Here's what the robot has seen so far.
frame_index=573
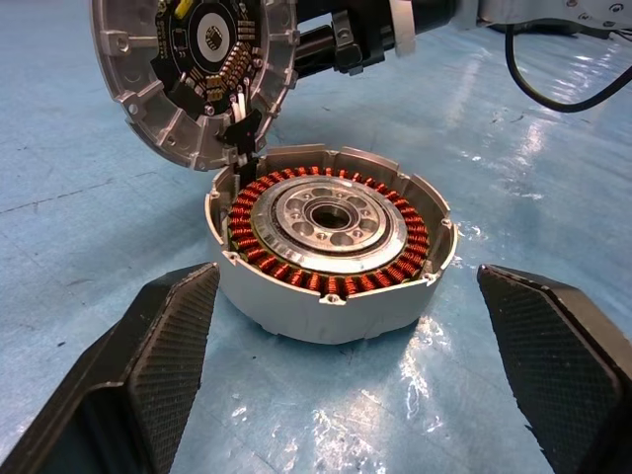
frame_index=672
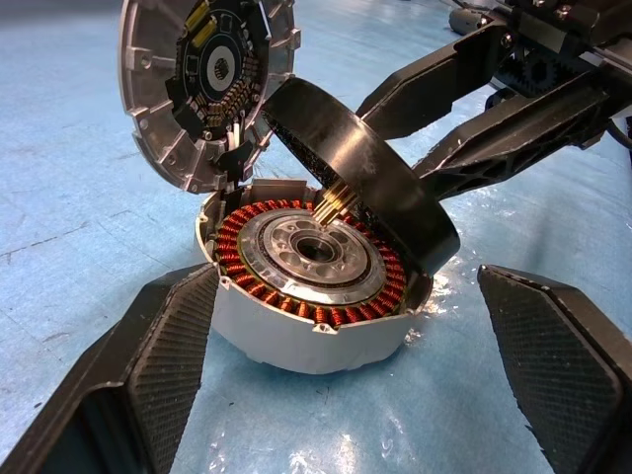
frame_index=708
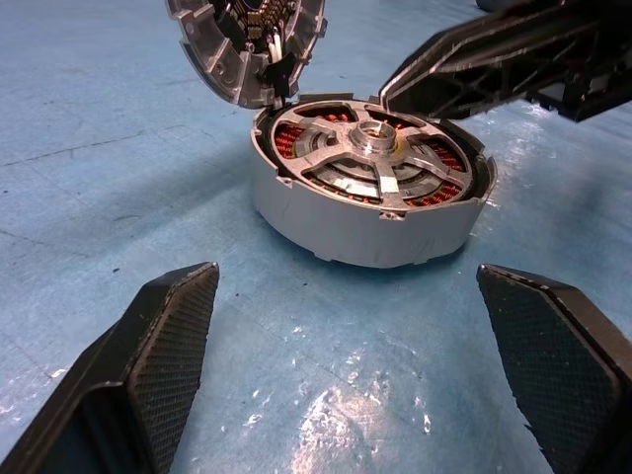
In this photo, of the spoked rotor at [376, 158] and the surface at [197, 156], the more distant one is the surface at [197, 156].
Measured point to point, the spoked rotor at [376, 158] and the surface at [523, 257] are 77 millimeters apart.
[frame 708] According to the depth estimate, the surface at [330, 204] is 116 millimeters from the camera.
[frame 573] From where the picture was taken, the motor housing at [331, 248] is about 136 millimeters away.
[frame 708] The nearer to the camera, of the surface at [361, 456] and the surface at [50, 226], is the surface at [361, 456].
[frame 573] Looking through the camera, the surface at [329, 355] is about 134 millimeters away.
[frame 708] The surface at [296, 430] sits 94 millimeters from the camera.
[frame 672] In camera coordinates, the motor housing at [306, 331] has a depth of 119 millimeters.
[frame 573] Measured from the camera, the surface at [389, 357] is 137 millimeters away.
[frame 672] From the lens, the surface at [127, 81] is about 104 millimeters away.
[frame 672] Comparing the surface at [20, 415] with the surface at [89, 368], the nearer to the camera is the surface at [89, 368].
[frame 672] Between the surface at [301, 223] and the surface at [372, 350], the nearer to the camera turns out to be the surface at [372, 350].
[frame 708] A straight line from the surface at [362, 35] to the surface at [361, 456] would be 402 millimeters long.
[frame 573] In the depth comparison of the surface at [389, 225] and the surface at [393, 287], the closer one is the surface at [393, 287].
